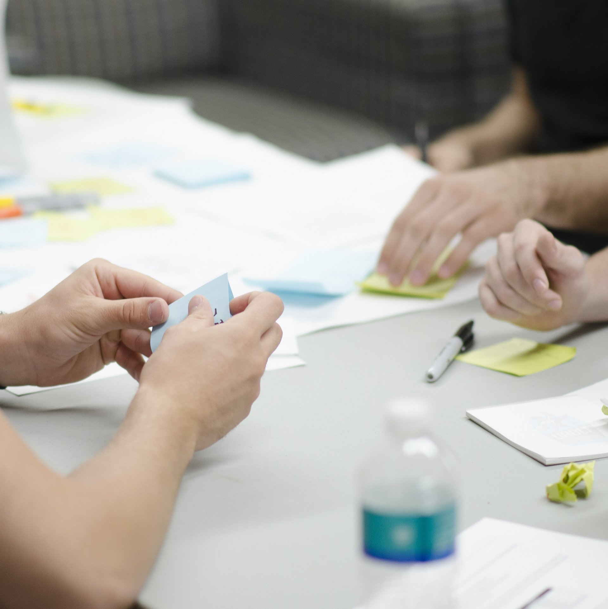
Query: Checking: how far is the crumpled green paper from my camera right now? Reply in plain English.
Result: The estimated depth of the crumpled green paper from the camera is 77.6 centimetres.
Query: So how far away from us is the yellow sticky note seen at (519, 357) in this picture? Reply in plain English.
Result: The depth of the yellow sticky note seen at (519, 357) is 95.0 centimetres.
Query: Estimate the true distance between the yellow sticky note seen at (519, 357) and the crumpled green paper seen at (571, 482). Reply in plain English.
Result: The direct distance between the yellow sticky note seen at (519, 357) and the crumpled green paper seen at (571, 482) works out to 19.0 centimetres.
